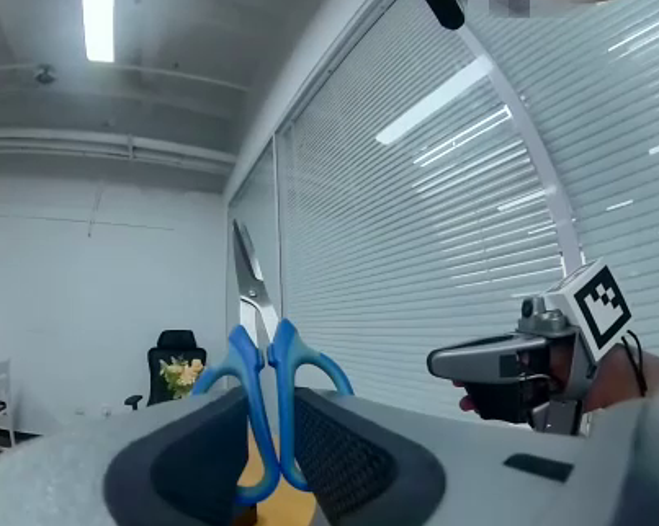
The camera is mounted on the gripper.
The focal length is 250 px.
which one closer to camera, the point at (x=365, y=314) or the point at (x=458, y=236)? the point at (x=458, y=236)
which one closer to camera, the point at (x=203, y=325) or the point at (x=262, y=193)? the point at (x=262, y=193)
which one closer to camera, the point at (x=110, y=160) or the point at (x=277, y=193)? the point at (x=277, y=193)
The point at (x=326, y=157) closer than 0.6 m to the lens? no
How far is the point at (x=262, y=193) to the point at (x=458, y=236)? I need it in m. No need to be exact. 1.3 m
